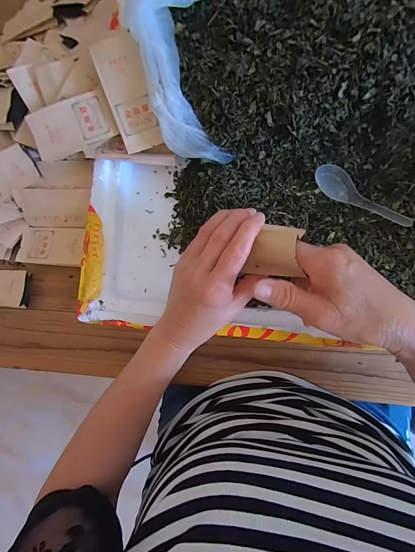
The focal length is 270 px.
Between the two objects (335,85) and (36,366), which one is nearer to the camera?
(335,85)

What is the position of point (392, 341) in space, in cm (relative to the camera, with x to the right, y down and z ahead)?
(13.1, 4.7, 18.7)

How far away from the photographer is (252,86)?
265 millimetres

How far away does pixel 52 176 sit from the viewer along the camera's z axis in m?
0.355

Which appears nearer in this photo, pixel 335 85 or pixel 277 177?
pixel 335 85

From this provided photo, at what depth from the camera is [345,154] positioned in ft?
1.004

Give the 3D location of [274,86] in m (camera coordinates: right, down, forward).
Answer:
(0.065, -0.184, 0.257)

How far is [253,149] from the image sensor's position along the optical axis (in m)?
0.295

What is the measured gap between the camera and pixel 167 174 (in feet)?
1.169

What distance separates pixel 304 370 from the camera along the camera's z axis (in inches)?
13.03

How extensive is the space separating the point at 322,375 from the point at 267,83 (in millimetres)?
330

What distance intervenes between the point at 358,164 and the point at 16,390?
122.2 centimetres

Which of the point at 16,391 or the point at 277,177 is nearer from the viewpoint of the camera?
the point at 277,177

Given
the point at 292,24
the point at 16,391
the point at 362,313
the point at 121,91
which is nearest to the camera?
the point at 362,313

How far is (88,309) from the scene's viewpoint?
31.2cm

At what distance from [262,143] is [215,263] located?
0.159 meters

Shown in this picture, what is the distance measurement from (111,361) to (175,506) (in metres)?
0.217

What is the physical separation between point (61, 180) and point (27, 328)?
0.210m

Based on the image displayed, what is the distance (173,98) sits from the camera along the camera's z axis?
0.270 metres

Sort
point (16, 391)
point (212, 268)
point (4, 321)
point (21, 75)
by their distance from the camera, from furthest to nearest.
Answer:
point (16, 391)
point (4, 321)
point (21, 75)
point (212, 268)

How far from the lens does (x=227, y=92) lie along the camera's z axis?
269 millimetres

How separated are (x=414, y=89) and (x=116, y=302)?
37.9 cm

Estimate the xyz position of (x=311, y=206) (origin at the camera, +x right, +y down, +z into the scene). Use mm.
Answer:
(125, -84, 321)
